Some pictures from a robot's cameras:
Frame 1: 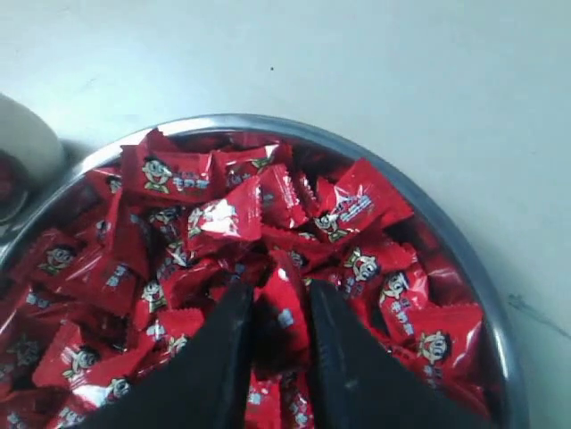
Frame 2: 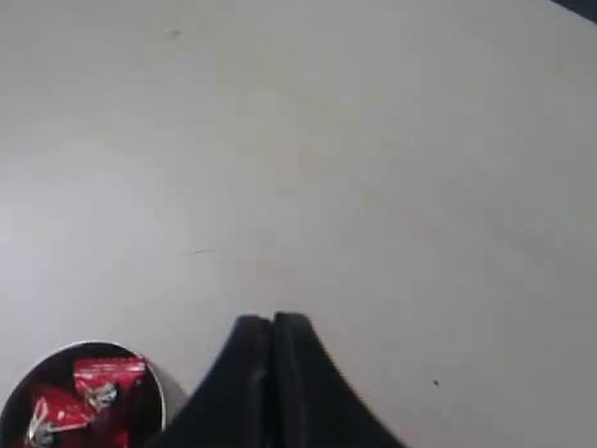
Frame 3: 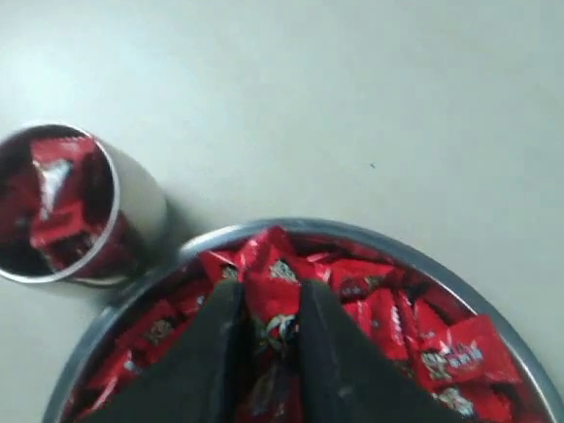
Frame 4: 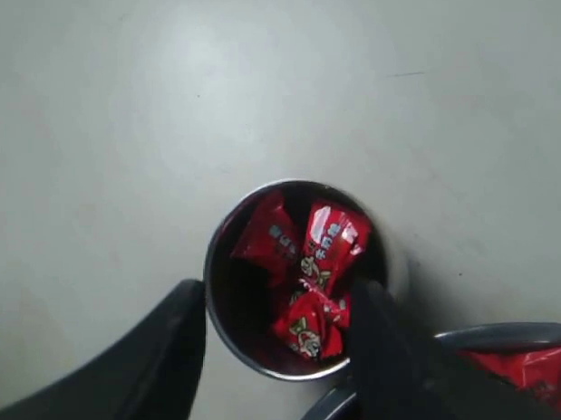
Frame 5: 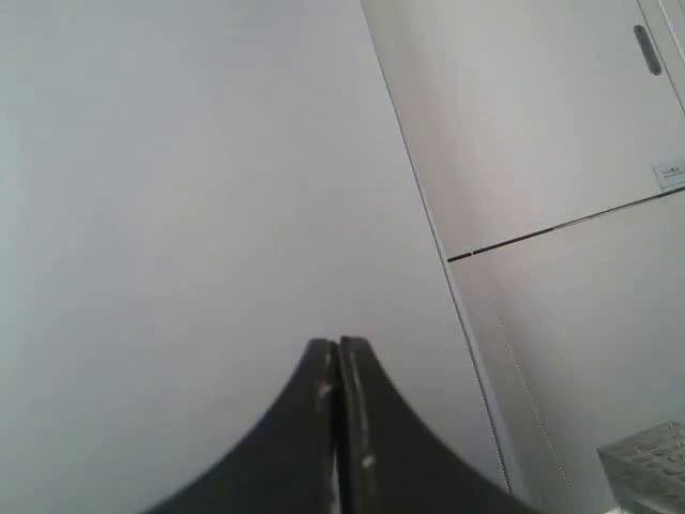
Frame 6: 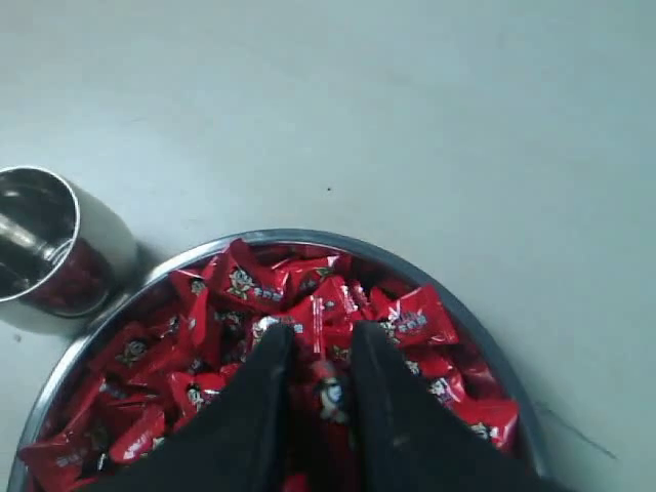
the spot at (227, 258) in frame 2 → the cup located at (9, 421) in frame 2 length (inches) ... 5.6
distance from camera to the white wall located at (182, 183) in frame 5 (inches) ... 29.4
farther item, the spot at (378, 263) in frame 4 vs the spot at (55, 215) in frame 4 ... spot at (55, 215) in frame 4
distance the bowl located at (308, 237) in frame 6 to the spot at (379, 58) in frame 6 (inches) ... 6.1
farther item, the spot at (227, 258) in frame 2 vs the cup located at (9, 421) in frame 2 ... spot at (227, 258) in frame 2
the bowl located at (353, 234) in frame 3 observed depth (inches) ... 8.8
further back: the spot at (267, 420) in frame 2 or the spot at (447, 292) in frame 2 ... spot at (447, 292) in frame 2
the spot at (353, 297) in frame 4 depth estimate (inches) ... 4.3
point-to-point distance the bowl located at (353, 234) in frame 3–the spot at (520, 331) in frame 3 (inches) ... 3.9
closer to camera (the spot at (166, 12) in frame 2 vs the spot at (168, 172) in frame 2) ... spot at (168, 172) in frame 2
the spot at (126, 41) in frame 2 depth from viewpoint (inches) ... 17.4
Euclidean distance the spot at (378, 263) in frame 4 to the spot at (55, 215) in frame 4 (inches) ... 8.5
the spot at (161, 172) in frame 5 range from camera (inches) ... 29.2
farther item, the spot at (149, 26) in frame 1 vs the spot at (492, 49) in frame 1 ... spot at (149, 26) in frame 1
